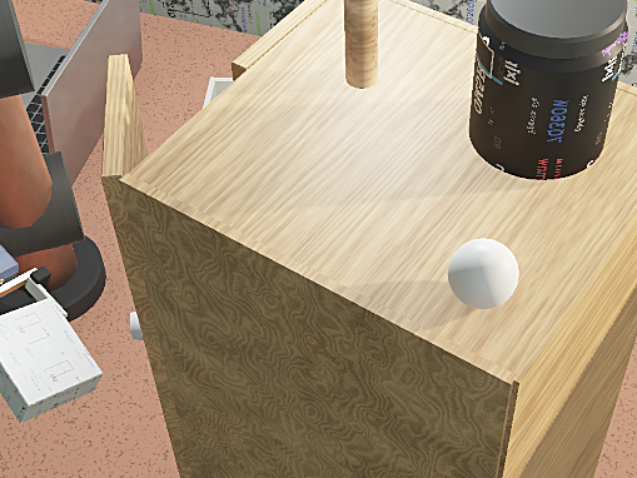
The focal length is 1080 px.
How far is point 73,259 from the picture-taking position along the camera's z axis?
1326 mm

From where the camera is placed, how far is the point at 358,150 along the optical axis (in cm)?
70.5

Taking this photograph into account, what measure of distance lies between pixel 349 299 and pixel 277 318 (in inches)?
3.19

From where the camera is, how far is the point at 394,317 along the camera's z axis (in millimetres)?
611

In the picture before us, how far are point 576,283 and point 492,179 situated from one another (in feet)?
0.314

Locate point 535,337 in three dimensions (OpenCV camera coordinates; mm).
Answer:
(121, 55, 599)

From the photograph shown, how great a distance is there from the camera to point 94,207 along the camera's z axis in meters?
1.459

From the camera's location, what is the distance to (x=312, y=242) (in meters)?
0.653

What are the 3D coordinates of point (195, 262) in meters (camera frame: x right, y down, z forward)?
(-0.080, 0.015, 0.704)

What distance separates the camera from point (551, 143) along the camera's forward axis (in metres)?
0.649

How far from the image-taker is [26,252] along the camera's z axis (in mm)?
1246

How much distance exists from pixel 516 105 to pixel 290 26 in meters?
0.225

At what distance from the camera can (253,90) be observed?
2.460ft

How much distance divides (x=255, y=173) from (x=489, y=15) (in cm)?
18.0
